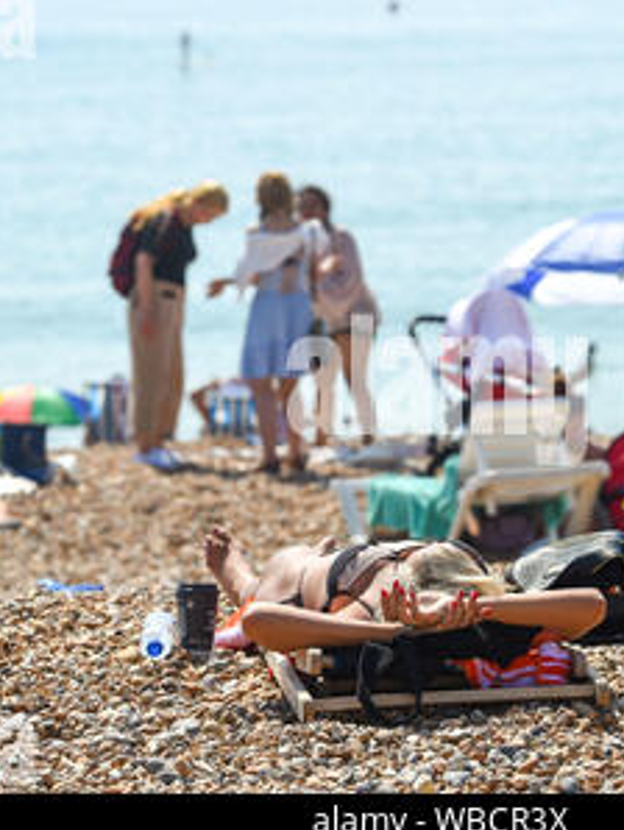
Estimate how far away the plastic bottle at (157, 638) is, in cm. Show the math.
Opposite edges: (157, 610), (157, 660)
True span ~ 13.7 cm
Apparent span = 660 - 610 = 50 px
Focal length ~ 3870 px
Depth = focal length * true span / apparent span = 3870 * 13.7 / 50 = 1060.4 cm
